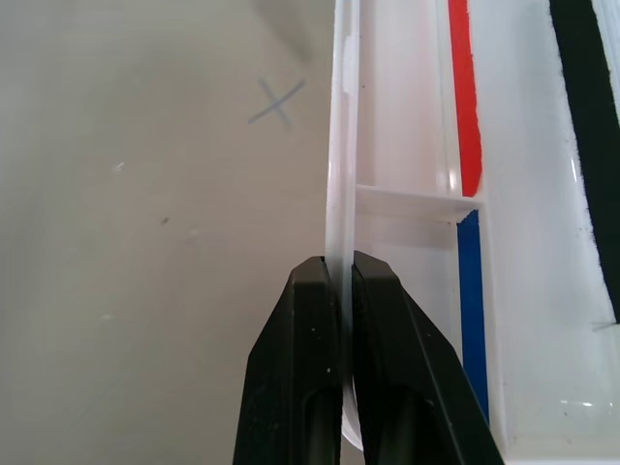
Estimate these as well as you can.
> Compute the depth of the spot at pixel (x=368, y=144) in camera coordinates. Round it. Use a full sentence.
From the look of it, the spot at pixel (x=368, y=144) is 13 cm from the camera.
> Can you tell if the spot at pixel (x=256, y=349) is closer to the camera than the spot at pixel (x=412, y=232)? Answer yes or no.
Yes.
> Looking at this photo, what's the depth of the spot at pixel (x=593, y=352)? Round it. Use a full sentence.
The distance from the camera to the spot at pixel (x=593, y=352) is 11 cm.
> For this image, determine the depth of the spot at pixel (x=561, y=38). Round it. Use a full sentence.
The spot at pixel (x=561, y=38) is at a depth of 14 cm.
